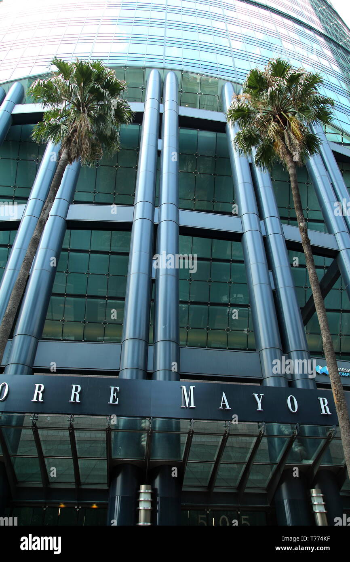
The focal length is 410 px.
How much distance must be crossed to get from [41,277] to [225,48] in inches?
1001

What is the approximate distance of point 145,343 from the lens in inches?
648

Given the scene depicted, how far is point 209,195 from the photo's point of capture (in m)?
27.4

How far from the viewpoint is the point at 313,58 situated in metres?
37.4

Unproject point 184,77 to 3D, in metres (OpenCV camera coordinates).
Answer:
(0.64, -14.31, 29.17)

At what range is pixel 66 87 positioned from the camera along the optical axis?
16.5m

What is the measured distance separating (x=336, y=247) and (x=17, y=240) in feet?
53.5

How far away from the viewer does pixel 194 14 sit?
35438mm

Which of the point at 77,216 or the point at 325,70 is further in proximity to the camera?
the point at 325,70

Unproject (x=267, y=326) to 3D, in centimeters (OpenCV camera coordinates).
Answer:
(392, 191, 1761)

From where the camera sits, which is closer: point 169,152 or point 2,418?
point 2,418

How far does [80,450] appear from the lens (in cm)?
1424

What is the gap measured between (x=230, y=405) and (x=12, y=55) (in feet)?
102

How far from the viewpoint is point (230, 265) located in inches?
1011

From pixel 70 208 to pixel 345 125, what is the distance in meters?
22.7

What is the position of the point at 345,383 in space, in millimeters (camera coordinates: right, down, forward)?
(8955, 5365, 21812)

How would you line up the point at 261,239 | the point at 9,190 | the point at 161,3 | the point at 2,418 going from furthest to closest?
the point at 161,3 → the point at 9,190 → the point at 261,239 → the point at 2,418

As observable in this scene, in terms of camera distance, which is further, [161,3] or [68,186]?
[161,3]

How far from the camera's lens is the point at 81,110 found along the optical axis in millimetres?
16734

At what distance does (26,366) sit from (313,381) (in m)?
11.4

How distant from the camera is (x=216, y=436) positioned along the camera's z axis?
14.0 meters

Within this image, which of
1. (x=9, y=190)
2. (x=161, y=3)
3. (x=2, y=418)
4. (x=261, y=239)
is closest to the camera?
(x=2, y=418)

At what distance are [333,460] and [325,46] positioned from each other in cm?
4072
